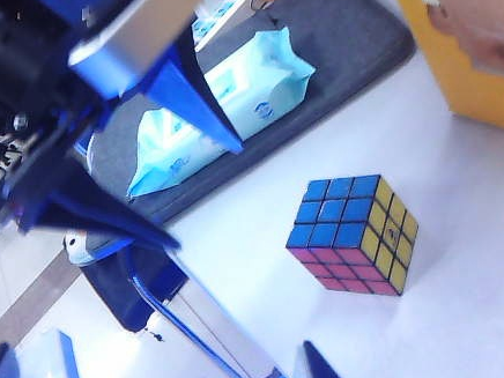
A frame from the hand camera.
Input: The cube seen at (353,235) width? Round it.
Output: 8 cm
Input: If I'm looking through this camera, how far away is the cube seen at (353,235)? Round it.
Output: 33 cm
